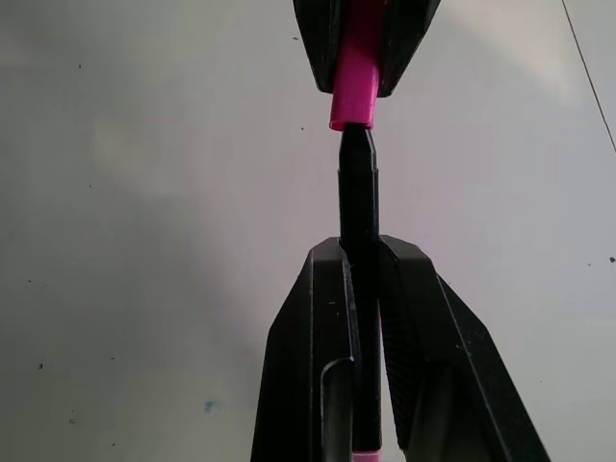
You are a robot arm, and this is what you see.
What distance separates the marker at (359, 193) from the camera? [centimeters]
9.1 cm
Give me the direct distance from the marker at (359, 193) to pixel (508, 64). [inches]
7.3 in
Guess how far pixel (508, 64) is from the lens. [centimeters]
21.6 cm
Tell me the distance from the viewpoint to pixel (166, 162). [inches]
6.1 in
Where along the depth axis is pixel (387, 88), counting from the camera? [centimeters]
8.8 cm
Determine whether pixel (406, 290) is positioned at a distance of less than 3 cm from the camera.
no
